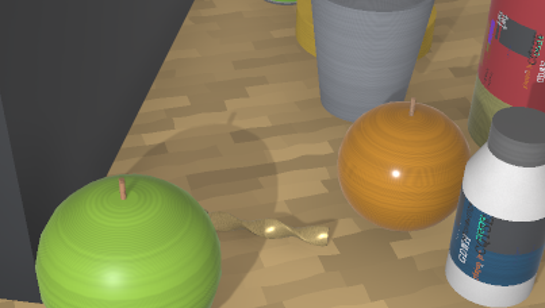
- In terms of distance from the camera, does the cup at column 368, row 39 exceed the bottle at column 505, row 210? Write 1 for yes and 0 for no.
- 1
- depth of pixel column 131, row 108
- 53.3 cm
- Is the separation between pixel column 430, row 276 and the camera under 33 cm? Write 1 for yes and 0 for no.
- 0
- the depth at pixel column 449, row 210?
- 43.5 cm
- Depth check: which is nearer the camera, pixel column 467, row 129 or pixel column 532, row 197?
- pixel column 532, row 197
